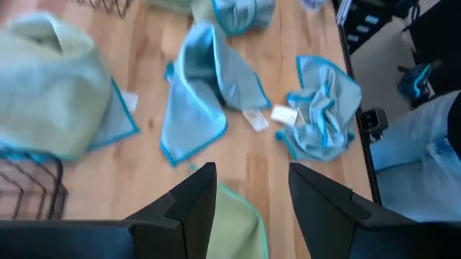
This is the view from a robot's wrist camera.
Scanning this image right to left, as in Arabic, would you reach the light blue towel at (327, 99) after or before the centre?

before

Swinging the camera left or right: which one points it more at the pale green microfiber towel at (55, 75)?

left

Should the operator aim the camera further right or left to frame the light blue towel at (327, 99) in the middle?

right

